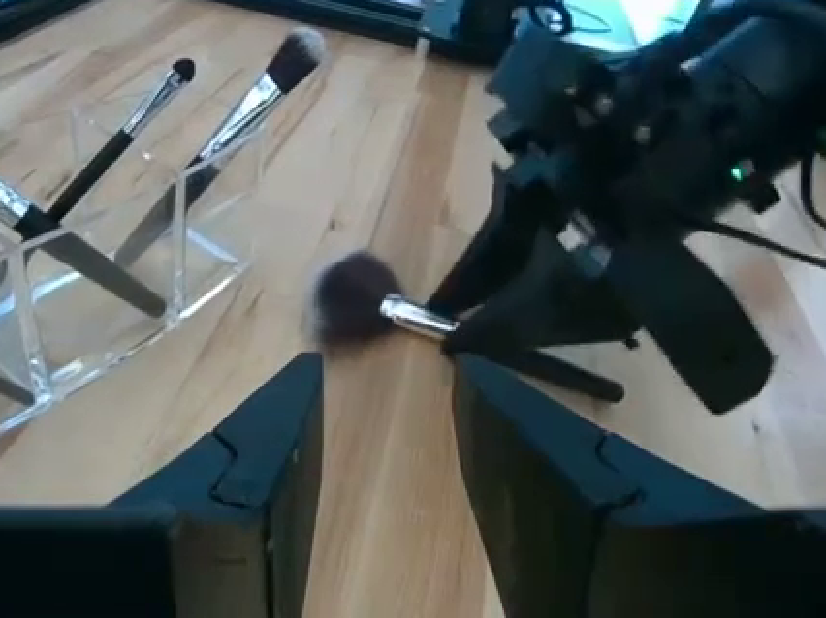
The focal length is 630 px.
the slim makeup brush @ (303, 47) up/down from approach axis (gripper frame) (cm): 5.6 up
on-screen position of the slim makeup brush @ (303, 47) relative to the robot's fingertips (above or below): above
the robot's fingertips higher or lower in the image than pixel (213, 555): higher
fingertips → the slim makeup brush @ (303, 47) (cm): 18.7
